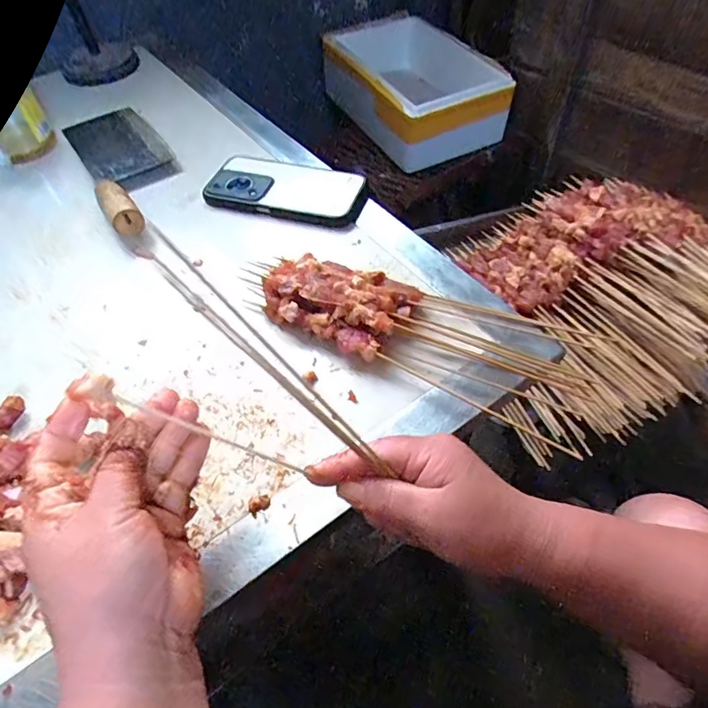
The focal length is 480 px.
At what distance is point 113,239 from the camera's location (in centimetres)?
49.7

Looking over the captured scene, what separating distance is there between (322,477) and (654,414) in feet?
1.354

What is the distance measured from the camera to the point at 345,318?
39.4 centimetres

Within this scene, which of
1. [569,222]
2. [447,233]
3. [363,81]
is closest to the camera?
[569,222]

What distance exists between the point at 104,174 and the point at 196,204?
0.409 ft

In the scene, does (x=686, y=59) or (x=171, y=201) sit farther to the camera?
(x=686, y=59)

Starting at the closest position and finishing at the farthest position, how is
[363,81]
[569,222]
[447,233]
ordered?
[569,222] < [447,233] < [363,81]

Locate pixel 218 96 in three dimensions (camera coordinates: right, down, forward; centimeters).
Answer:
(-19.1, -36.2, 68.2)

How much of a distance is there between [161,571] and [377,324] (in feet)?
0.740

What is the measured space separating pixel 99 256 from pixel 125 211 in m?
0.054

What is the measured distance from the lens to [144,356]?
411 millimetres

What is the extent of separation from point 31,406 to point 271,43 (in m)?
0.847

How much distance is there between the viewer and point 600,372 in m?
0.534

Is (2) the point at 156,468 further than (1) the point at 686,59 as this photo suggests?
No

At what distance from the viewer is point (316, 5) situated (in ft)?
3.117

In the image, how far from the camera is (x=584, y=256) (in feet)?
1.880

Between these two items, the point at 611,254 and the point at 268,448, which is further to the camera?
the point at 611,254

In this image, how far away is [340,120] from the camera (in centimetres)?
100.2

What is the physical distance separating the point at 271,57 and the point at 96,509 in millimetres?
970

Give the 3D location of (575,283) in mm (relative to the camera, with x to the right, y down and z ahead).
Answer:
(261, -83, 572)

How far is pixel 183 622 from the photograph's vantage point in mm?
230

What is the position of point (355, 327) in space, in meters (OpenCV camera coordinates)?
(0.001, -0.022, 0.394)

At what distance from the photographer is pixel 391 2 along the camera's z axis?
3.403 ft
